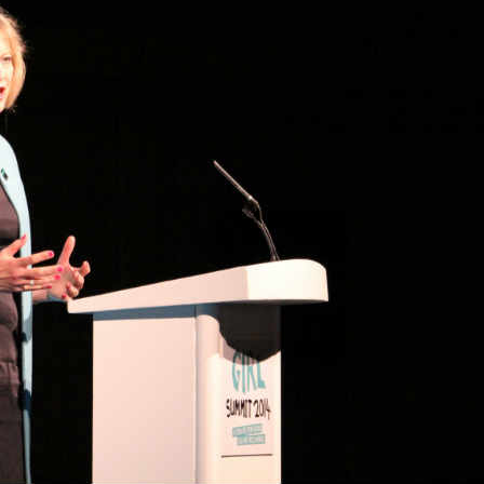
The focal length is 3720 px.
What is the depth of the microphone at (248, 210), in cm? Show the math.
Opposite edges: (217, 160), (278, 260)
Physical size across the view ≈ 22.5 cm
Size in pixels = √((278 - 217)² + (260 - 160)²) = 117 px
Depth = focal length · physical size / size in pixels = 3720 · 22.5 / 117 = 715.4 cm
